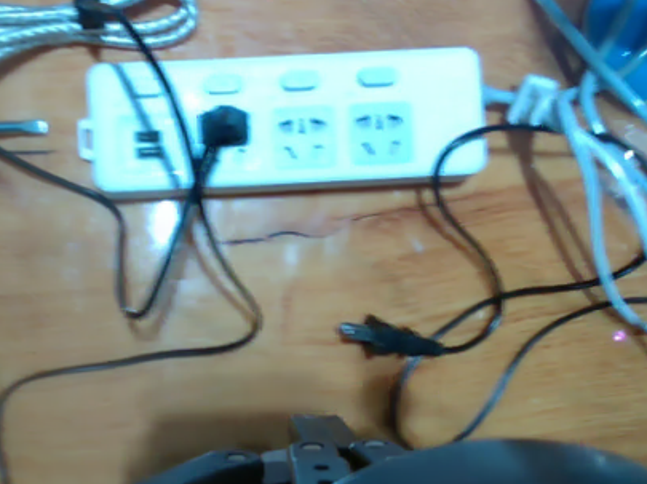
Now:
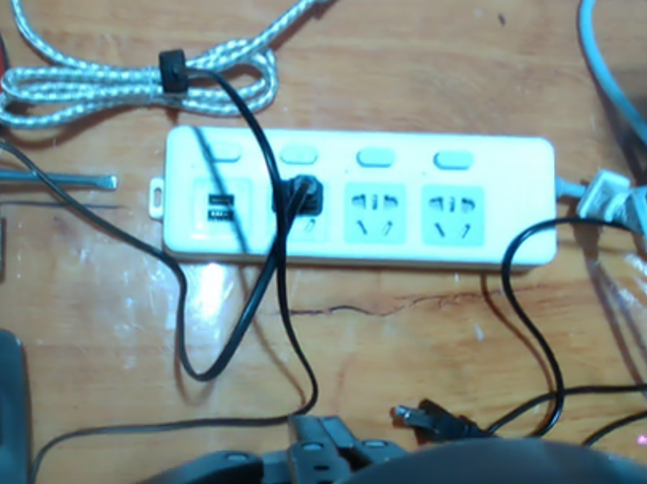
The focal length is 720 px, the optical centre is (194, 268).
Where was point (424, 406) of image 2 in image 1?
[368, 322]
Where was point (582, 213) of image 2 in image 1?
[511, 119]
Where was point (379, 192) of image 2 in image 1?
[305, 116]
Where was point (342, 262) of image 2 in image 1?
[278, 189]
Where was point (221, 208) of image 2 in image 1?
[149, 145]
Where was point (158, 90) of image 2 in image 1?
[76, 27]
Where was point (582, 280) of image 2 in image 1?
[518, 185]
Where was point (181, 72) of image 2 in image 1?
[93, 9]
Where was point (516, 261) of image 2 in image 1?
[446, 173]
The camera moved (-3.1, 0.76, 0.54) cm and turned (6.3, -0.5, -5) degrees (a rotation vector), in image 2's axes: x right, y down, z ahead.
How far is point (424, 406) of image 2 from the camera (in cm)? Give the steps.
Same point in image 1: (368, 322)
Lens distortion: small
Without the rotation = (368, 322) rotated by (-6.3, 0.5, 5) degrees = (368, 418)
Disparity in x = 368 - 424 = -56 px
Pixels from centre = 368 - 194 = 174 px
Depth = (focal length · move right - pixels from centre · move ahead) / disparity = (720 · (-3.1) - 174 · 0.54) / (-56) = (-2232 - 93.96) / (-56) = -2325.96 / (-56) = 41.5 cm
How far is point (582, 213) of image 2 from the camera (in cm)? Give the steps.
Same point in image 1: (511, 119)
Lens distortion: small
Without the rotation = (511, 119) rotated by (-6.3, 0.5, 5) degrees = (522, 227)
Disparity in x = 522 - 582 = -60 px
Pixels from centre = 522 - 194 = 328 px
Depth = (focal length · move right - pixels from centre · move ahead) / disparity = (720 · (-3.1) - 328 · 0.54) / (-60) = (-2232 - 177.12) / (-60) = -2409.12 / (-60) = 40.2 cm
